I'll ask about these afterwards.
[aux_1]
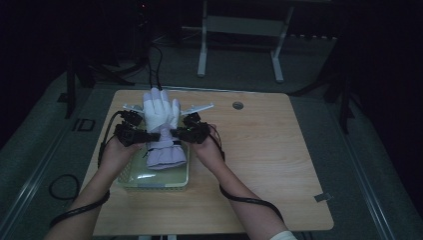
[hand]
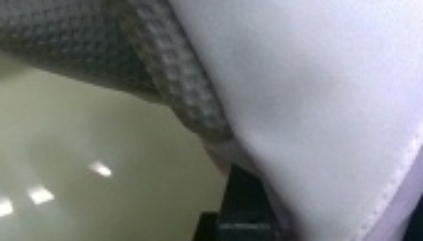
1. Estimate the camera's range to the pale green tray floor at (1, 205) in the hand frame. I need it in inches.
9.6
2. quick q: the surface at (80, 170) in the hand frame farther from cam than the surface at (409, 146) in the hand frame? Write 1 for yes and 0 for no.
1
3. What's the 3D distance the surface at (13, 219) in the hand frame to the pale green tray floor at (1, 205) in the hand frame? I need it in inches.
0.3
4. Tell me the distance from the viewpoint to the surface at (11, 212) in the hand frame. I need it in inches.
9.6
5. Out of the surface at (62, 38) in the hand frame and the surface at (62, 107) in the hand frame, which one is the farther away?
surface at (62, 107) in the hand frame
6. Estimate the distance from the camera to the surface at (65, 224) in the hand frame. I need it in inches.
9.6
